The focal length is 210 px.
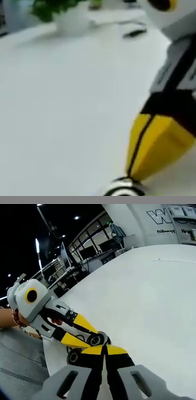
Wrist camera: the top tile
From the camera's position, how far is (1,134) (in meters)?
0.235

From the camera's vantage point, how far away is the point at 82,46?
0.579 m

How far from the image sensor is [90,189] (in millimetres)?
153

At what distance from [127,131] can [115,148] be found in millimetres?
28

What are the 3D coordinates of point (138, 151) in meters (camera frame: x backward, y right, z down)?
(-0.133, 0.027, 0.035)

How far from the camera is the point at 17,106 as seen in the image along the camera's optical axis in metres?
0.298

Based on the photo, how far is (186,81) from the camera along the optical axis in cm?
13.1

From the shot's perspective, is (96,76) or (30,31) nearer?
(96,76)

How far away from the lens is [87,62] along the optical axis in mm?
442

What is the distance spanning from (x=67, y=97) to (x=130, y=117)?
107 mm

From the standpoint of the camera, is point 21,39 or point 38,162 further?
point 21,39

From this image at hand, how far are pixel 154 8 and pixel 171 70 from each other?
5.4cm

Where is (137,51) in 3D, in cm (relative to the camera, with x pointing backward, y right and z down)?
(-47.4, 9.2, -11.0)

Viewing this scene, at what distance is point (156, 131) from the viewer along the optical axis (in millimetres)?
125

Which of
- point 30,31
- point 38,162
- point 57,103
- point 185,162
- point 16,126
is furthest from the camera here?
point 30,31

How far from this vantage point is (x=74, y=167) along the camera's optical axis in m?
0.178

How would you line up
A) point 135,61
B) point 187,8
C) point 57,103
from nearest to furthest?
point 187,8, point 57,103, point 135,61

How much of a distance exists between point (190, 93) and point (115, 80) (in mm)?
217

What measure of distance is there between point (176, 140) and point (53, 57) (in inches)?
17.51

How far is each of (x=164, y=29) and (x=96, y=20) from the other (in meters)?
1.003

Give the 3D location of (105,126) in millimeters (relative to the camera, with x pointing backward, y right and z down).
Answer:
(-228, 8, 32)

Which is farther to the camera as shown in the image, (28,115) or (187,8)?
(28,115)

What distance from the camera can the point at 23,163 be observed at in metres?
0.188
